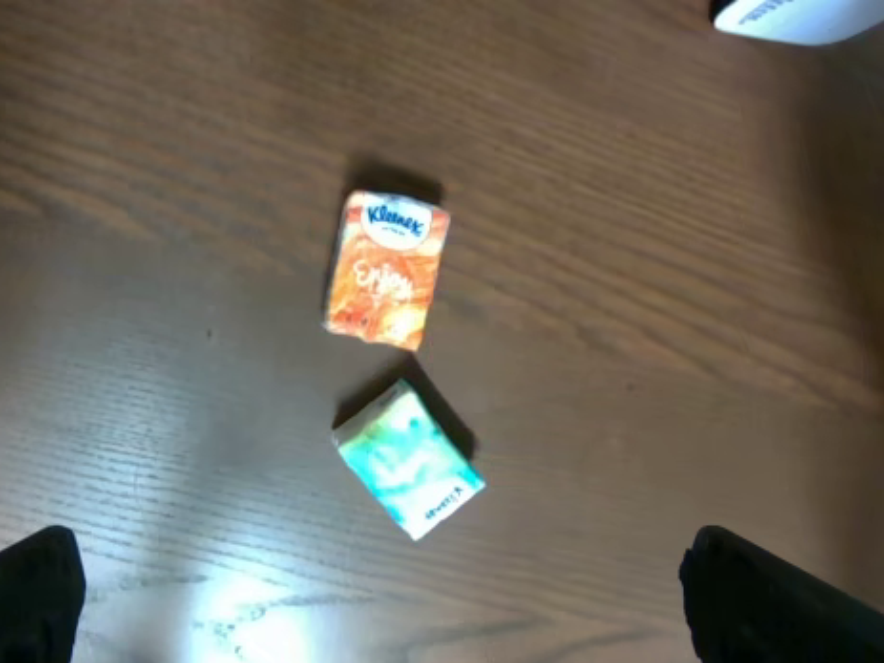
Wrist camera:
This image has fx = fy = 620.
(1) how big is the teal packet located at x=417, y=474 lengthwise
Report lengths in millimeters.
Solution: ~76 millimetres
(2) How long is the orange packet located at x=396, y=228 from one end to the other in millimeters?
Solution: ~75 millimetres
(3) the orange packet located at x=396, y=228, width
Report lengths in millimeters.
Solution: ~52 millimetres
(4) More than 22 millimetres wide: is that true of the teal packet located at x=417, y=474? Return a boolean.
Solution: true
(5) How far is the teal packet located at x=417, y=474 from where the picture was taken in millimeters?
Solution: ~335 millimetres
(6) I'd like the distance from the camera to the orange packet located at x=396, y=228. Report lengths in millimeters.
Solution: ~311 millimetres
